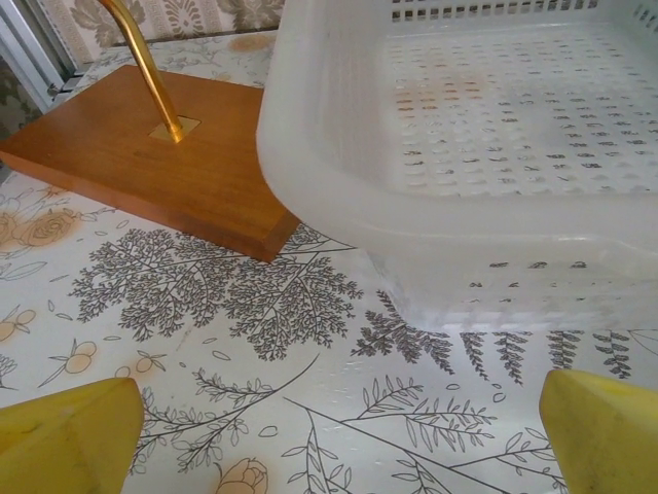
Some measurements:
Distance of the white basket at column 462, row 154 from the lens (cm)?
Around 23.6 cm
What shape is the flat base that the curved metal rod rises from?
It is a flat rectangular slab.
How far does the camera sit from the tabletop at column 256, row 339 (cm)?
Around 17.3 cm
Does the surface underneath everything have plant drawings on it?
Yes, it is covered with drawings of leaves, stems and flowers.
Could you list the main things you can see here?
I can see a white plastic basket, a wooden board with a gold-coloured metal rod, a botanical-patterned surface, patterned wall covering, and two yellow gripper fingers.
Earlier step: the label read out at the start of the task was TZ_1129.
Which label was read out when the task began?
The label read out was TZ_1129.
